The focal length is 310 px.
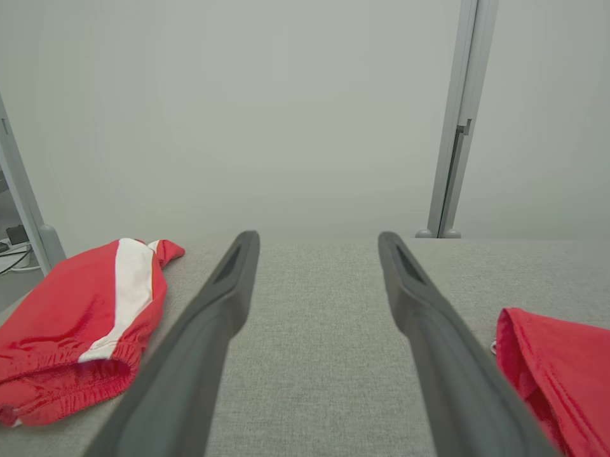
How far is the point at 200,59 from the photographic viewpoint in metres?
0.624

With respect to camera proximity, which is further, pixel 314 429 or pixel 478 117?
pixel 478 117

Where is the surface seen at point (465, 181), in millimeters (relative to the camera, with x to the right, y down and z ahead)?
(370, -110, 688)

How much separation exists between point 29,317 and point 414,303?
1.143ft

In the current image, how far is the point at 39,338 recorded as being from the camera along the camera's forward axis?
258mm

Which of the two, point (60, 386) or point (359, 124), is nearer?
point (60, 386)

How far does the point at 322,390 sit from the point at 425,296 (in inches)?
7.42

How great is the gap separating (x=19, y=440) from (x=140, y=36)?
67.3cm

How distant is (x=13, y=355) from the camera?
23.5cm

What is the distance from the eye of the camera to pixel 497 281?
1.107ft

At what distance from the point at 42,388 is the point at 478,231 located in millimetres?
799

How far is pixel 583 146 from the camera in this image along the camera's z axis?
0.626 metres

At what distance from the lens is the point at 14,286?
3.413 feet

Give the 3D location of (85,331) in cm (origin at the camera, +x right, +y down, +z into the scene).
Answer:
(-19.0, 8.9, 28.2)

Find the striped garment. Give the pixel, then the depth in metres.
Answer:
[68,330], 0.273 metres

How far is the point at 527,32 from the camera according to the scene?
0.546m

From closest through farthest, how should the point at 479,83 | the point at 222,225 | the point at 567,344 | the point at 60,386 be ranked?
the point at 567,344
the point at 60,386
the point at 479,83
the point at 222,225

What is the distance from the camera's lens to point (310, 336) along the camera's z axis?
0.916ft
